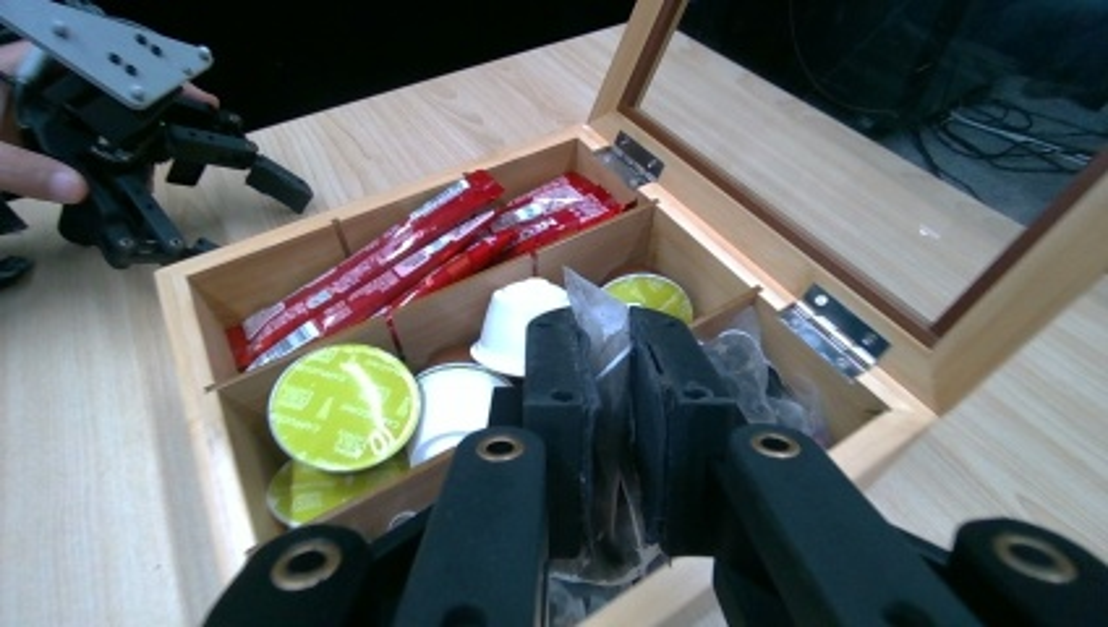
Suppose a sheet of paper hides the photo's right half. Would most of the metal hinge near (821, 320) be hidden?
(1) yes
(2) no
(1)
If I poke the left side of the cup, as seen in the image, does it move closer to the metal hinge?
(1) no
(2) yes
(2)
